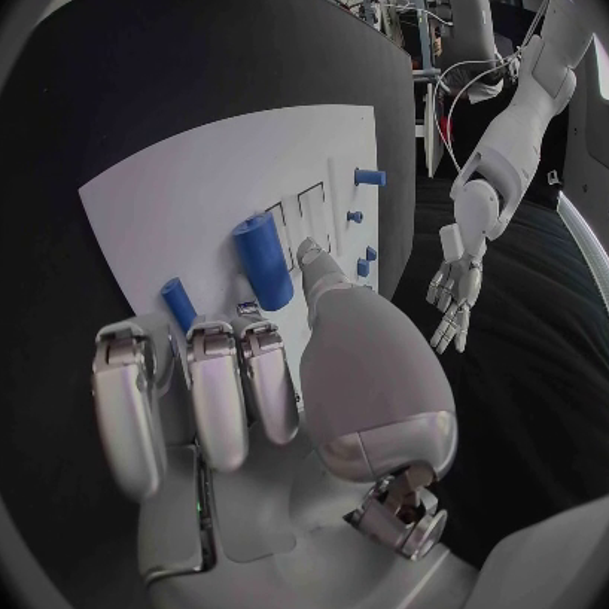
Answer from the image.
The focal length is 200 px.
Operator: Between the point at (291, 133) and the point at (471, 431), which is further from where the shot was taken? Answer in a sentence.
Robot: From the camera's viewpoint, the farther of the point at (471, 431) and the point at (291, 133) is the point at (471, 431).
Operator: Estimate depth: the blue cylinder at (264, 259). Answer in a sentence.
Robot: From the viewpoint of this photo, the blue cylinder at (264, 259) is 133 millimeters away.
